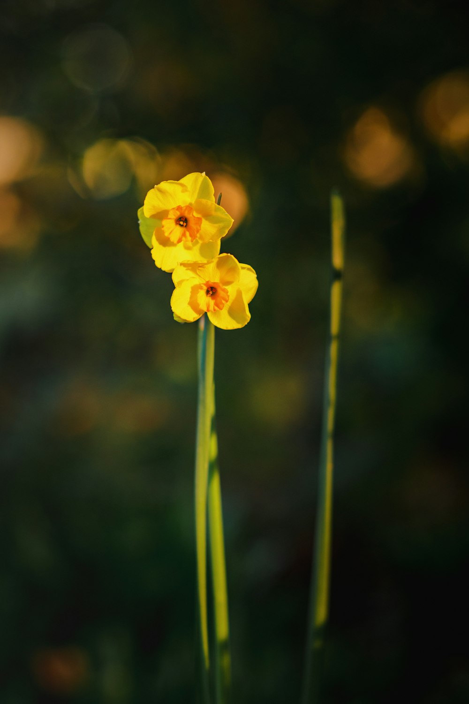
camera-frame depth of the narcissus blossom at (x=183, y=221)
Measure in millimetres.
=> Somewhere near 283 millimetres.
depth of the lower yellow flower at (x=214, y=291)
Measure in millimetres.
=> Somewhere near 283 millimetres.
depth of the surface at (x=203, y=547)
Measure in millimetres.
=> Somewhere near 311 millimetres.
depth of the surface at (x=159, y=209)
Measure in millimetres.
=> Somewhere near 292 millimetres.
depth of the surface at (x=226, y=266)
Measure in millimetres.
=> Somewhere near 286 millimetres.
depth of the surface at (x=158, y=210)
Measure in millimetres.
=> Somewhere near 292 millimetres.
